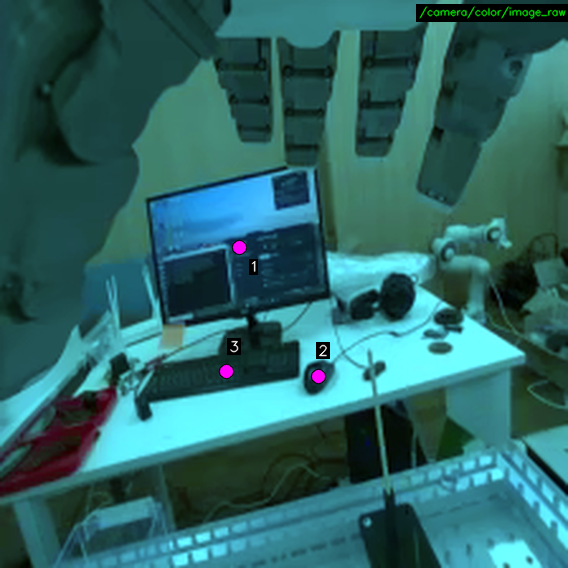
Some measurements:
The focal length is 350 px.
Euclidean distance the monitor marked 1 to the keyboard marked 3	296 mm
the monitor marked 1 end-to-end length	540 mm
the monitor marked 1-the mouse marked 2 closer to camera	the mouse
